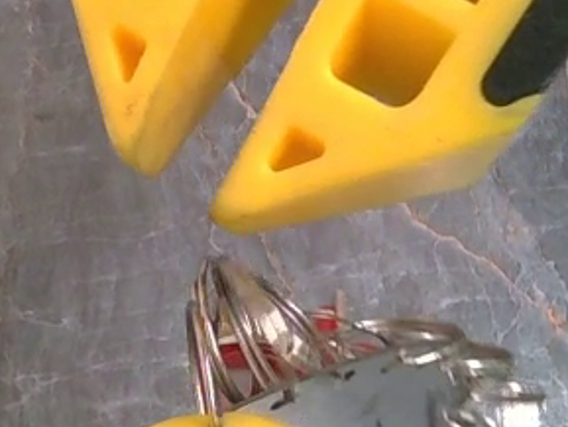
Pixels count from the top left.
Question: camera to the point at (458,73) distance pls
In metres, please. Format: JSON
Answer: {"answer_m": 0.082}

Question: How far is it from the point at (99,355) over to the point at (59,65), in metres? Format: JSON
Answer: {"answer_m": 0.142}

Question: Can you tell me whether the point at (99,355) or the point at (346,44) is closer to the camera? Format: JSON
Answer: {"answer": "point at (346,44)"}

